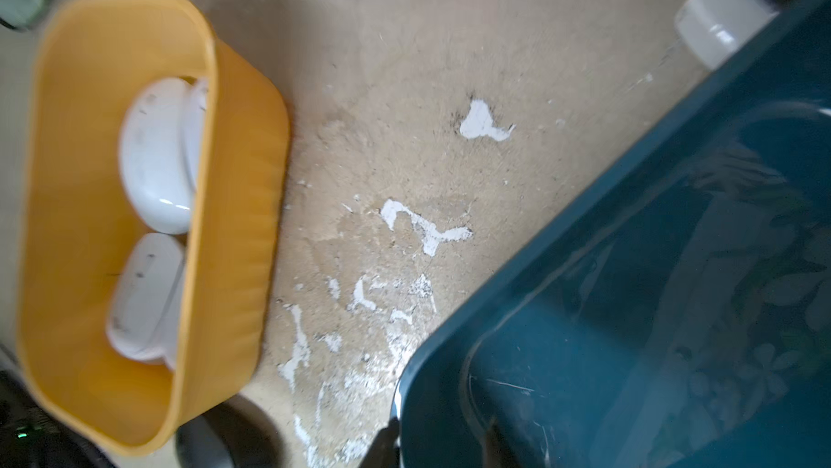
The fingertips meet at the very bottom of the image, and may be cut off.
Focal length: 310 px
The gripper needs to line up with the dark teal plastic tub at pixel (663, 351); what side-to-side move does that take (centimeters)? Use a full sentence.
To line the gripper up with the dark teal plastic tub at pixel (663, 351), it needs to move 11.2 centimeters right.
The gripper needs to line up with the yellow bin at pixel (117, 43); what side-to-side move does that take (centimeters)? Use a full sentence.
To line the gripper up with the yellow bin at pixel (117, 43), it needs to move 22.0 centimeters left.
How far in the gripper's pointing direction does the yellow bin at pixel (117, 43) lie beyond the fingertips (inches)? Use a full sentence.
The approach-axis offset between the TCP and the yellow bin at pixel (117, 43) is 7.3 inches.
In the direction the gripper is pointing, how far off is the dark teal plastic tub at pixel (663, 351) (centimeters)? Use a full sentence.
The along-axis distance from the fingertips to the dark teal plastic tub at pixel (663, 351) works out to 5.8 centimeters.
